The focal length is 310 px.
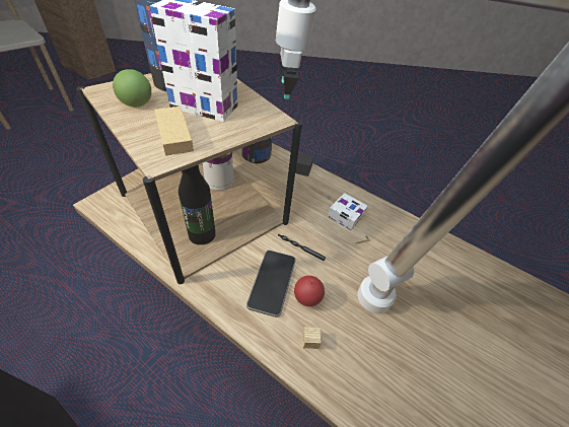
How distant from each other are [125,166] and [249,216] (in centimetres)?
141.3

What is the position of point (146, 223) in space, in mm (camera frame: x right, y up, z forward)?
(-314, -23, 709)

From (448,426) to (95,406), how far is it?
1083 mm

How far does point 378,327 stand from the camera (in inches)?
23.47

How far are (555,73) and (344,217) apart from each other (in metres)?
0.508

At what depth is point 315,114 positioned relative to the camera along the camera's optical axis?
242.8 centimetres

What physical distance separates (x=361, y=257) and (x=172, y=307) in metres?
0.906

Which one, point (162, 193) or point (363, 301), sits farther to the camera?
point (162, 193)

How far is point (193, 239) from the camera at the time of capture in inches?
26.45

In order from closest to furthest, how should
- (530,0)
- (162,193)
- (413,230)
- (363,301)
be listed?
(530,0) → (413,230) → (363,301) → (162,193)

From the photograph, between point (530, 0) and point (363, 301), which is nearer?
point (530, 0)

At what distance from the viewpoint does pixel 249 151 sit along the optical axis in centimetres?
86.6

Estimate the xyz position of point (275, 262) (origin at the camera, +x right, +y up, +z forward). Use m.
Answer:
(-0.020, -0.104, 0.667)

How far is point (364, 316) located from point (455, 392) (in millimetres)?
187

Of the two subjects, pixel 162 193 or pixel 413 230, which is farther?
pixel 162 193

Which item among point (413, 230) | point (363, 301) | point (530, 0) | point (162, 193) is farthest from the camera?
point (162, 193)

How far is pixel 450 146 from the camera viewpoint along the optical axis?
2.275m

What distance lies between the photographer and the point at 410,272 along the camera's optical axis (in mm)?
546

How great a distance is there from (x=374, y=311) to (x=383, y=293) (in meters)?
0.050

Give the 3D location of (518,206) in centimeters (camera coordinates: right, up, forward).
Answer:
(142.3, 4.3, 188.9)

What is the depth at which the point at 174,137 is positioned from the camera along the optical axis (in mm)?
460

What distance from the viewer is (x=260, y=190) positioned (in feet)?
2.708

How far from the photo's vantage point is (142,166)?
44.3 centimetres
